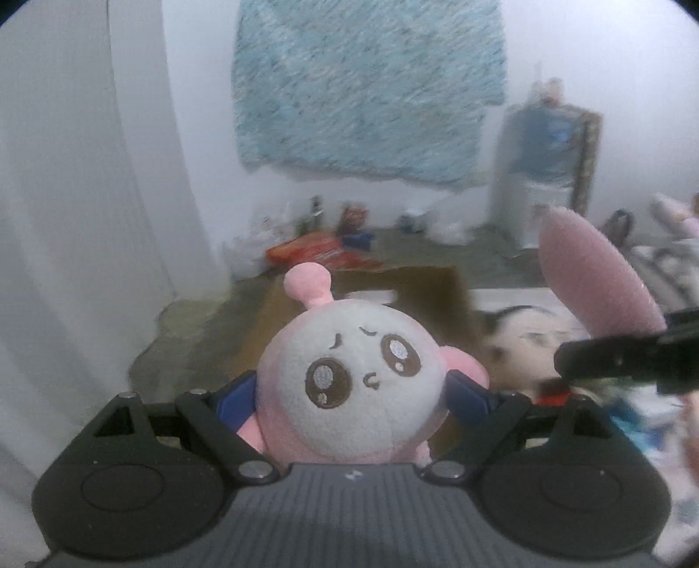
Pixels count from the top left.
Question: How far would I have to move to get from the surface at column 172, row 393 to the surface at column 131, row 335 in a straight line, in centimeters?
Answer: 37.4 centimeters

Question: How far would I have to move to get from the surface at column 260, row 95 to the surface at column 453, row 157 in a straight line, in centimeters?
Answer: 105.4 centimeters

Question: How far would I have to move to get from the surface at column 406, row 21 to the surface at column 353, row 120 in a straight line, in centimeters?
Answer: 61.3 centimeters

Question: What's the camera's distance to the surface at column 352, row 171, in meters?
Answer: 1.627 meters

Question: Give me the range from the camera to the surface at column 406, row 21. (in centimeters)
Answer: 115.2 centimeters

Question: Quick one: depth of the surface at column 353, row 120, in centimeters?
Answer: 147.1 centimeters

